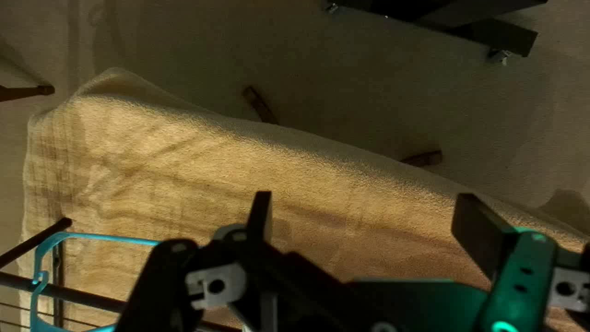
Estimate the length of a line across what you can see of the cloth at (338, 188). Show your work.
Real size ~ 76.8 cm
Opposite edges: (27, 148), (535, 214)
Size in pixels = sqrt((535 - 27)**2 + (214 - 148)**2) = 512 px
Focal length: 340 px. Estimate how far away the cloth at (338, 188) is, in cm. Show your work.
Depth = focal length * real size / size in pixels = 340 * 76.8 / 512 = 51.0 cm
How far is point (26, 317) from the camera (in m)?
0.622
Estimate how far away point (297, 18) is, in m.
1.156
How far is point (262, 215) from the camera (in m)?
0.132
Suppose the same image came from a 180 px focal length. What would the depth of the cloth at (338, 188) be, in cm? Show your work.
Depth = focal length * real size / size in pixels = 180 * 76.8 / 512 = 27.0 cm
